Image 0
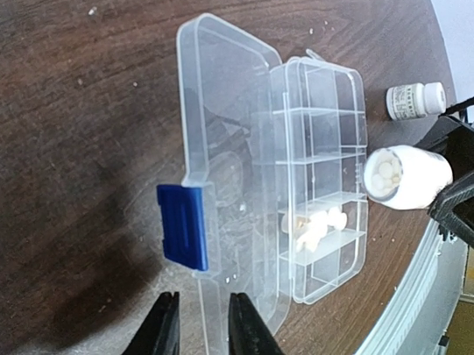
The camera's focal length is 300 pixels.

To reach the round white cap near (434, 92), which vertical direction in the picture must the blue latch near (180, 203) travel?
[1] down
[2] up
2
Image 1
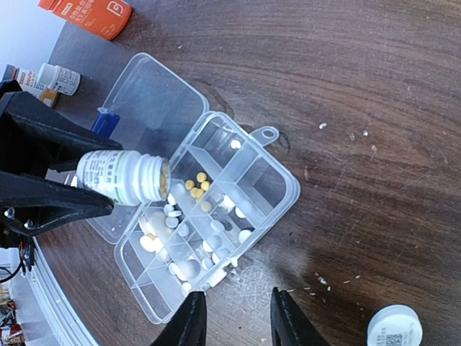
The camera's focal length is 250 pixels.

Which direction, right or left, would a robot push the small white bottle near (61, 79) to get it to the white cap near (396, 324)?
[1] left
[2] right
2
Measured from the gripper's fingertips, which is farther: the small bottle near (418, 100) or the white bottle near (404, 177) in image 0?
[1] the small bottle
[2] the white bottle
1
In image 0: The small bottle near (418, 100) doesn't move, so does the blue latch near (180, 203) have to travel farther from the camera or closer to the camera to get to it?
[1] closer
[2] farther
2
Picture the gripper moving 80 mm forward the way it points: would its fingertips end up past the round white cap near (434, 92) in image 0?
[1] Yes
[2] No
2
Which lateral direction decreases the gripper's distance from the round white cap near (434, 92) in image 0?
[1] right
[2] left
1
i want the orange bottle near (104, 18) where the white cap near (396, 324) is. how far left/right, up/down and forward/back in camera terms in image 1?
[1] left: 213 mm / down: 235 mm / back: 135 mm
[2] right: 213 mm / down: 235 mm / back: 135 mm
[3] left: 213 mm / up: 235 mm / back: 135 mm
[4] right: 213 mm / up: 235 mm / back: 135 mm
2
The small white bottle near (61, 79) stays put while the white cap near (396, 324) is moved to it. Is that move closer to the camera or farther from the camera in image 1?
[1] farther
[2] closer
1
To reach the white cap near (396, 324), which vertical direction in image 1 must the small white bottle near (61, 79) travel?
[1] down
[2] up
1
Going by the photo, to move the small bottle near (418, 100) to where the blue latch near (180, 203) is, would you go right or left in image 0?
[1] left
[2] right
1
